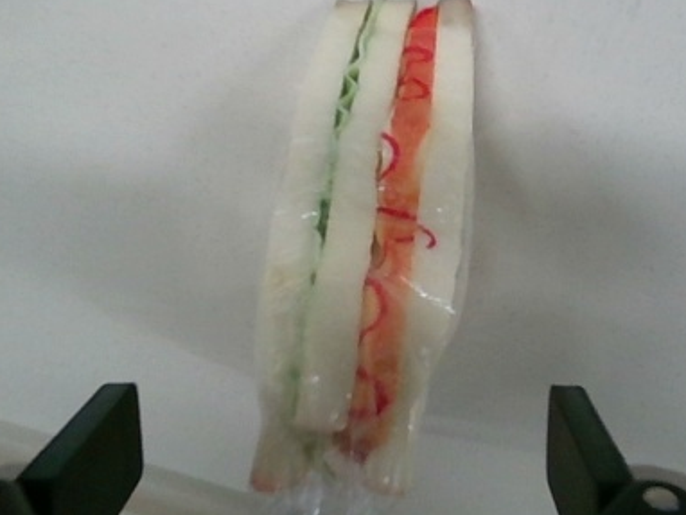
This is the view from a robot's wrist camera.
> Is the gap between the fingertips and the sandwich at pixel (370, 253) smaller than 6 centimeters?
Yes.
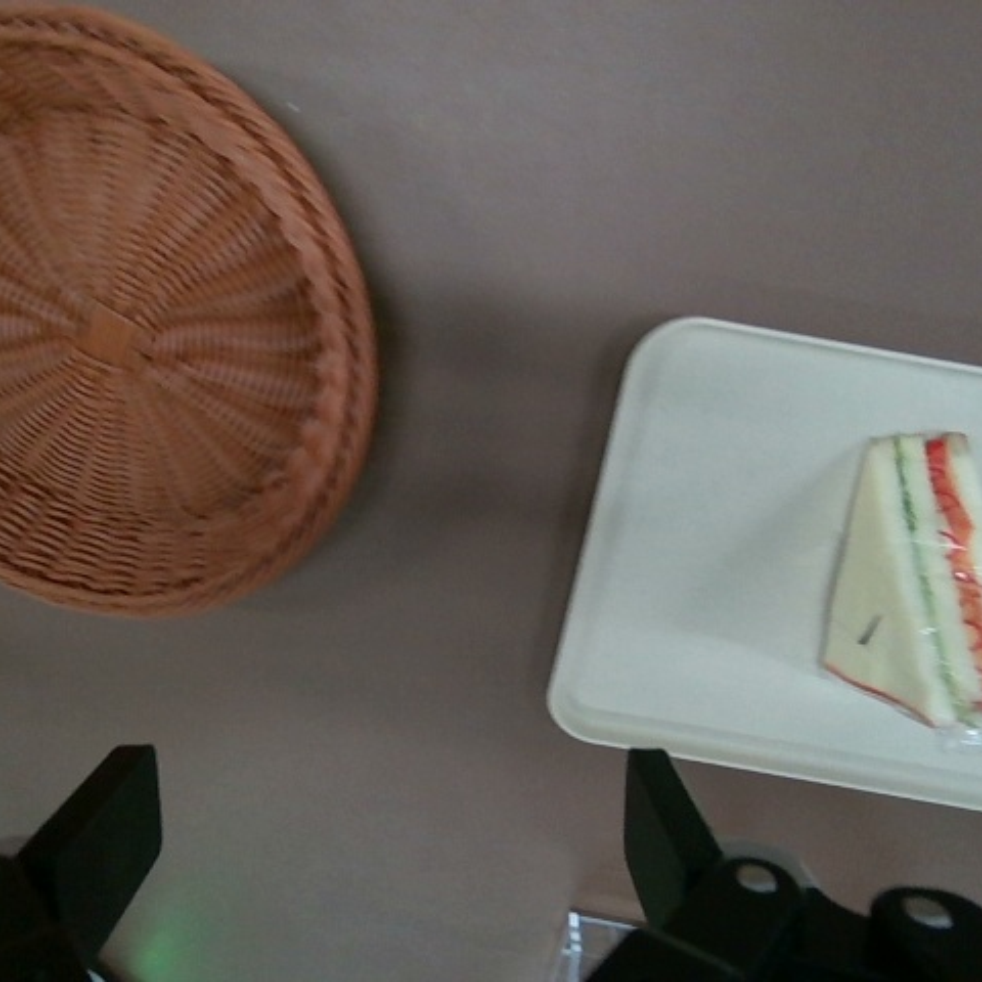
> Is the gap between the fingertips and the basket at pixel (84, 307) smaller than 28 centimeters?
No.
